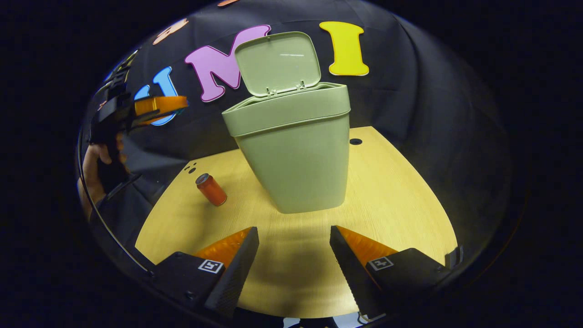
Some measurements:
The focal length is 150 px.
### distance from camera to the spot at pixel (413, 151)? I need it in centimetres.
Depth: 56.0 centimeters.

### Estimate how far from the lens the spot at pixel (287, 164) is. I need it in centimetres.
It's roughly 25.2 centimeters from the lens.

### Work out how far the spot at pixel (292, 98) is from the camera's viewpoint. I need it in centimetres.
That's 17.3 centimeters.

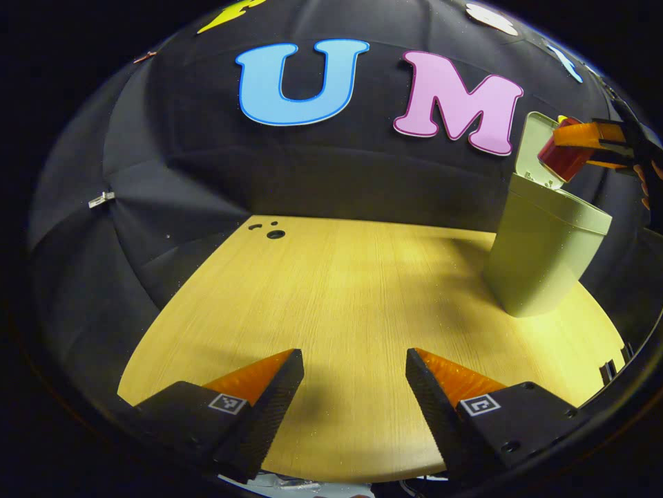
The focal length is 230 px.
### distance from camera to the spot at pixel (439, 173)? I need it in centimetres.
Depth: 52.7 centimeters.

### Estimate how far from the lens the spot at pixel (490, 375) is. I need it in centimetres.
It's roughly 21.6 centimeters from the lens.

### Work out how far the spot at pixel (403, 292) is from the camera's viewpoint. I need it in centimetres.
That's 41.7 centimeters.

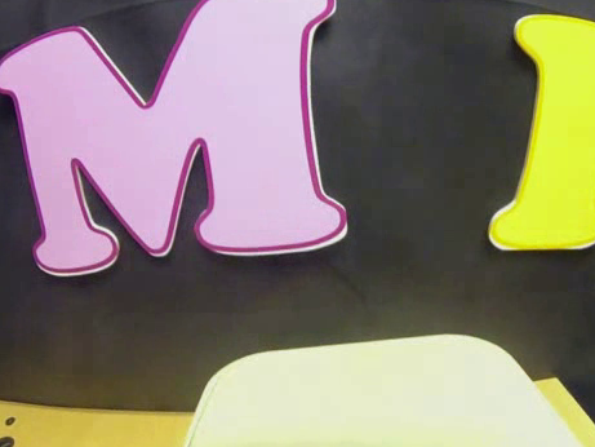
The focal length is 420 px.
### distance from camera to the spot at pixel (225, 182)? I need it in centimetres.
Depth: 38.8 centimeters.

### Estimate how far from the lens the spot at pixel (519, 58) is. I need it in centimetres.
It's roughly 32.8 centimeters from the lens.

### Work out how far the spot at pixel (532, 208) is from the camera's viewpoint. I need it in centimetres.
That's 38.9 centimeters.

